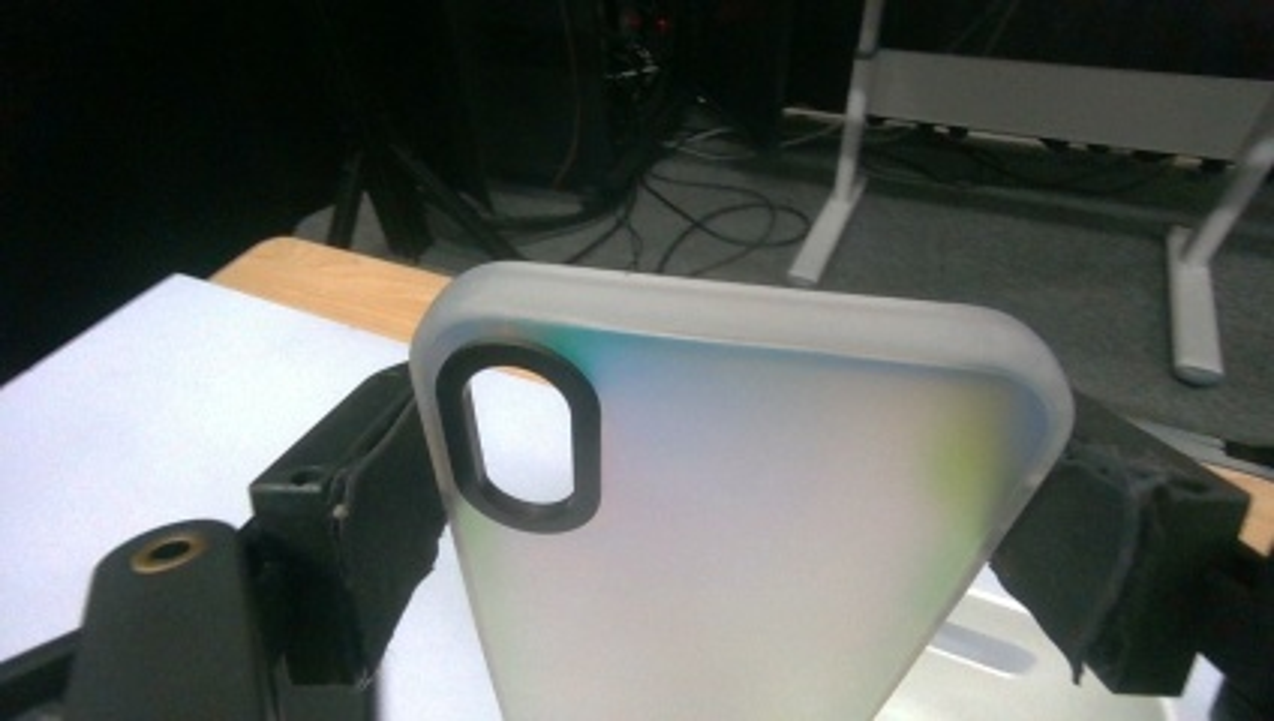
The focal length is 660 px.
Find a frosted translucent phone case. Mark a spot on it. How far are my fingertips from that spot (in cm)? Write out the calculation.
Where the fingertips would meet: at (687, 397), depth ≈ 11.2 cm
Frosted translucent phone case: at (752, 509), depth ≈ 7.6 cm
Forward = object depth − fingertip depth = 7.6 − 11.2 = -3.6 cm
Right of the fingertips ≈ 0.5 cm
Down from the fingertips ≈ 1.1 cm
Distance = √(forward² + right² + down²) = √((-3.6)² + 0.5² + 1.1²) = 3.8 cm
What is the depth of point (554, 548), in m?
0.08
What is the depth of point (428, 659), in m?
0.31
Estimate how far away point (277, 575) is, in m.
0.07
